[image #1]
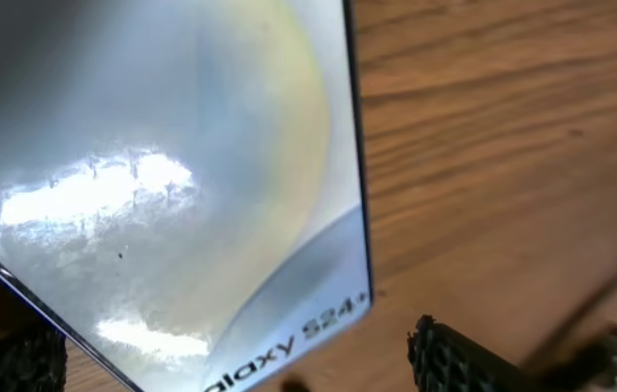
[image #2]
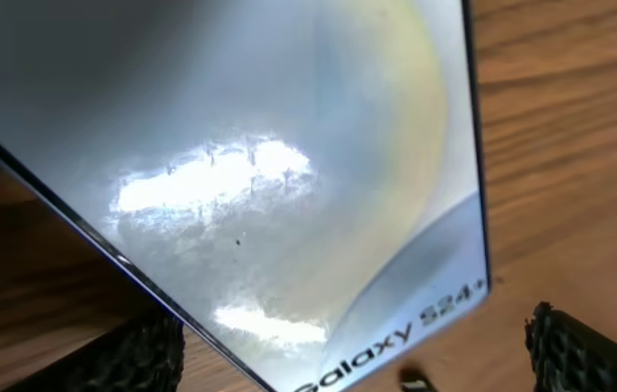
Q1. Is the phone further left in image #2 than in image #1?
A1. No.

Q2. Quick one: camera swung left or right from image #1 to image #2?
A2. Left.

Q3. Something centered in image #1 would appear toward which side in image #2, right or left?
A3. Right.

